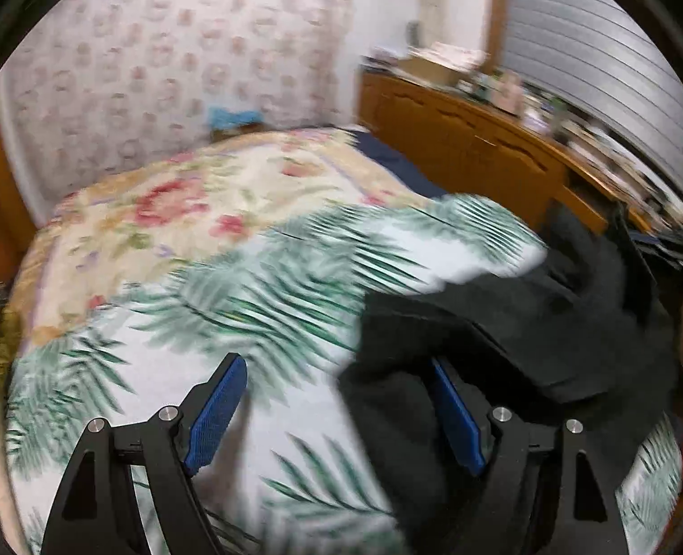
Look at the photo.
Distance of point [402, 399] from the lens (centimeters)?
11.5cm
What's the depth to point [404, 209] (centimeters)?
24.0cm
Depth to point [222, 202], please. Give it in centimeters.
69.1cm
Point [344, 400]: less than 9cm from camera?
no
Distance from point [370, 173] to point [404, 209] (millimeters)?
693mm
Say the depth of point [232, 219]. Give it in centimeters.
63.9cm
